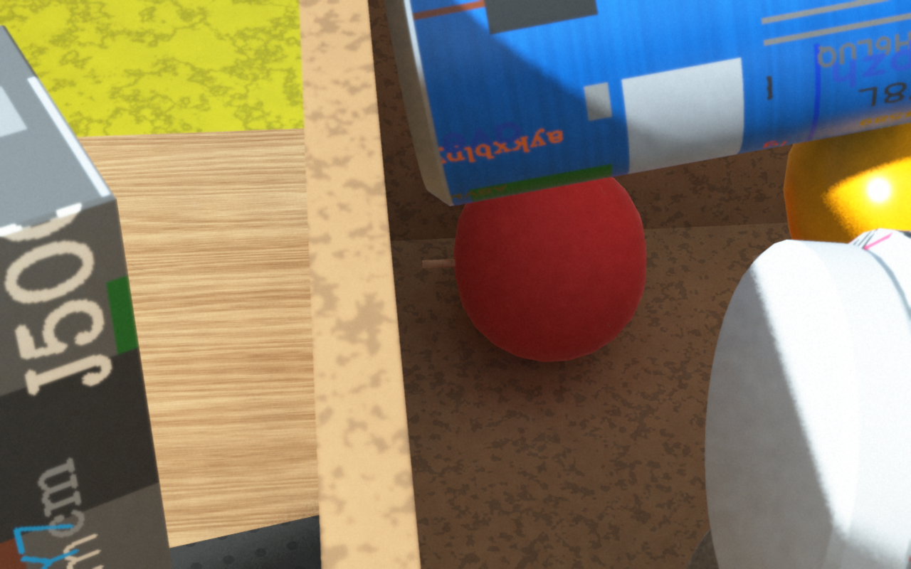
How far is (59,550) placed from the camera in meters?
0.343

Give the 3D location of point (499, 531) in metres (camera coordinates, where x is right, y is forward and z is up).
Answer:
(0.013, 0.494, -0.071)

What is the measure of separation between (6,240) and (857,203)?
0.609 ft

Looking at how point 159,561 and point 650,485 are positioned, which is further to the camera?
point 650,485

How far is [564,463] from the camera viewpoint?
1.685 feet

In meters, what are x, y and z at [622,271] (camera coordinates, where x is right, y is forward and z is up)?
(0.049, 0.509, 0.004)

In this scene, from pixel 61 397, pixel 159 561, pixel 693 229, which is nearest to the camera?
pixel 61 397

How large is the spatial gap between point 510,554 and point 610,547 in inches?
1.13

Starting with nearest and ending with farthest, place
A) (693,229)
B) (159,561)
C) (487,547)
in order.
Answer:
(159,561) < (487,547) < (693,229)

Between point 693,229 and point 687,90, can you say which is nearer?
point 687,90

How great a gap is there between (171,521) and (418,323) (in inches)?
4.23

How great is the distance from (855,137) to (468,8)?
103mm

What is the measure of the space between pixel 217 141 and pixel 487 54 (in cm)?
31.7

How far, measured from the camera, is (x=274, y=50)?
222.6 cm

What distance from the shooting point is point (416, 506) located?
0.500 m

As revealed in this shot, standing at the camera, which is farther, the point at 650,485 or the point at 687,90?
the point at 650,485

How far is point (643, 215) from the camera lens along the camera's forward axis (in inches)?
23.20

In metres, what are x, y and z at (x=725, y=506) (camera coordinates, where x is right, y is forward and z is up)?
(0.053, 0.339, -0.044)

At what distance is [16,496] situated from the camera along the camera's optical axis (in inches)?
12.91

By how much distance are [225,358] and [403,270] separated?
0.068 metres

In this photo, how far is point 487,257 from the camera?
509 millimetres

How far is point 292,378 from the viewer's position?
54.2 cm

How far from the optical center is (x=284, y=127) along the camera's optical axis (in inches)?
82.92
